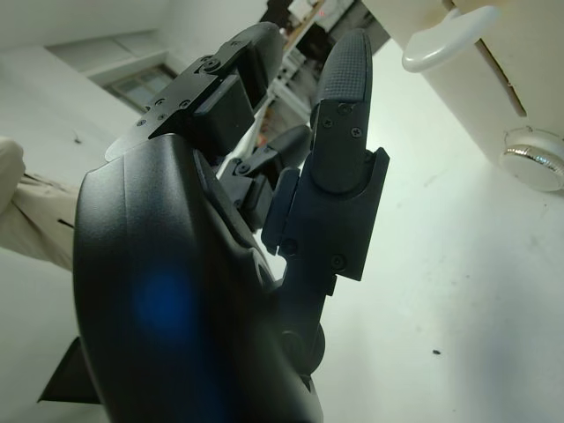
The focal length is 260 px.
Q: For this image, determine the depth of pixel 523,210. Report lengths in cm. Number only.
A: 14.7
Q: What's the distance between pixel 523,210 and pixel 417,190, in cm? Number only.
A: 8.4
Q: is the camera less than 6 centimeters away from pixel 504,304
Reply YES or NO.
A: NO
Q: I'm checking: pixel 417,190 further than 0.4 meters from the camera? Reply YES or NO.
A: NO
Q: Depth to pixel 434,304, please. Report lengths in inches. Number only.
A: 6.3
